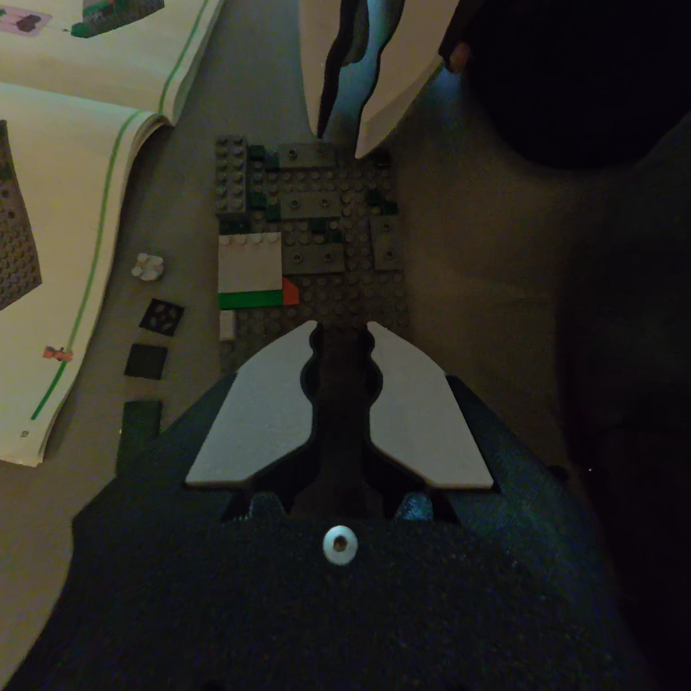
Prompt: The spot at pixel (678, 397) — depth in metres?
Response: The z-distance from the camera to the spot at pixel (678, 397) is 0.107 meters.

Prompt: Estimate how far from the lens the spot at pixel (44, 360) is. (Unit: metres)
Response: The camera's distance to the spot at pixel (44, 360) comes out to 0.141 meters.

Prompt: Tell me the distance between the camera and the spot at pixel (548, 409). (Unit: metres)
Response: The photo places the spot at pixel (548, 409) at a depth of 0.148 meters.

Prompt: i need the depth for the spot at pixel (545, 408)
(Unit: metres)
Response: The distance between the lens and the spot at pixel (545, 408) is 0.148 meters.

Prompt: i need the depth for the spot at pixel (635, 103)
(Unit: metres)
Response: The z-distance from the camera to the spot at pixel (635, 103) is 0.168 meters.

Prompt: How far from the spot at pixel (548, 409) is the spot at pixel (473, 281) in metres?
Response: Measured point to point, the spot at pixel (473, 281) and the spot at pixel (548, 409) are 0.076 meters apart.

